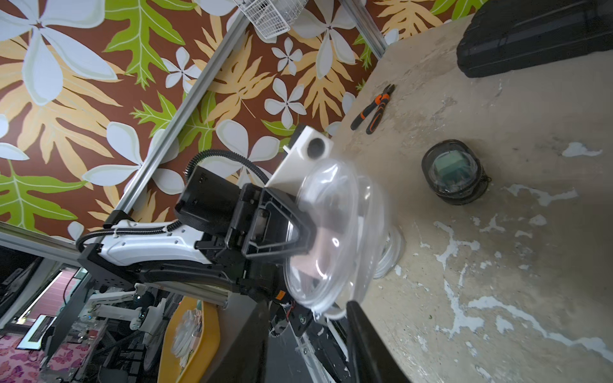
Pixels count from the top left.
camera depth of the point at (504,293) (cm) ... 26.3
farther of the point at (125,26) and the point at (439,299) ... point at (125,26)
measured distance the point at (439,283) to the point at (155,60) (cm) ... 75.8
the point at (439,283) range from camera (cm) ... 31.8
spatial distance the point at (366,219) to the point at (439,299) (cm) ... 26.5
the point at (366,219) depth (cm) ... 13.6
